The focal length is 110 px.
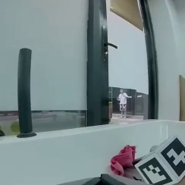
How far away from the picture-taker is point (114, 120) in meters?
0.979

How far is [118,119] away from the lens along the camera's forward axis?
1008 mm

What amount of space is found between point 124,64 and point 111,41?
0.797 feet

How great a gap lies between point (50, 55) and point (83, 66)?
245mm

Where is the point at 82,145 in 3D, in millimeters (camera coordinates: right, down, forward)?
(-26, 125, 249)

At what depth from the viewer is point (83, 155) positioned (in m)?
0.245

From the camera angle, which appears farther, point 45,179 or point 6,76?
point 6,76

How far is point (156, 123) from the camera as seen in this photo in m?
0.448

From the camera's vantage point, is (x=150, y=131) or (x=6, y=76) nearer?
(x=150, y=131)

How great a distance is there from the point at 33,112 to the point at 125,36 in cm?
111.3

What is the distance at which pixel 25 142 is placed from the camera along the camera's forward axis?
18.7 centimetres

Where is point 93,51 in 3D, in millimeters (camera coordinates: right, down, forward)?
(7, -317, 886)

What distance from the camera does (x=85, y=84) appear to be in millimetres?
870

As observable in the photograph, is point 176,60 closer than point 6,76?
No

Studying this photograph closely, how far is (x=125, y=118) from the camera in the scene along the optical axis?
3.482 feet

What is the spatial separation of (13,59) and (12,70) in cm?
6.7

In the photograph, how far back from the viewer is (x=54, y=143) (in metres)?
0.217

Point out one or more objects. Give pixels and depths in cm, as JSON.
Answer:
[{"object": "cloth", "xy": [122, 158], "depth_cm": 26.4}]
